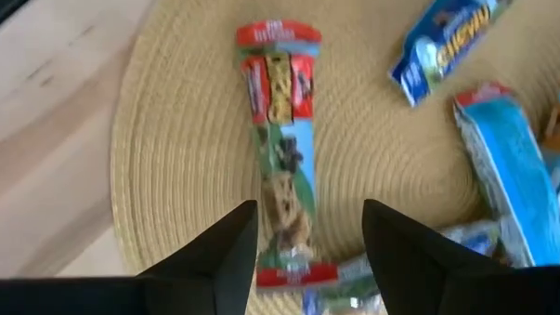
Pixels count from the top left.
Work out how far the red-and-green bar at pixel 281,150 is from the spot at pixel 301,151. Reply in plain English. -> Measured in 3D, the distance from the red-and-green bar at pixel 281,150 to the spot at pixel 301,151 is 0.9 cm.
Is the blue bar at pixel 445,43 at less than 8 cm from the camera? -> No.
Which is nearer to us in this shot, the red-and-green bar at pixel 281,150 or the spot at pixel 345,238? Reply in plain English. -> Looking at the red-and-green bar at pixel 281,150 and the spot at pixel 345,238, what sits nearer the lens is the red-and-green bar at pixel 281,150.
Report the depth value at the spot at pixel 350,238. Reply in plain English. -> In this image, the depth of the spot at pixel 350,238 is roughly 17.5 cm.
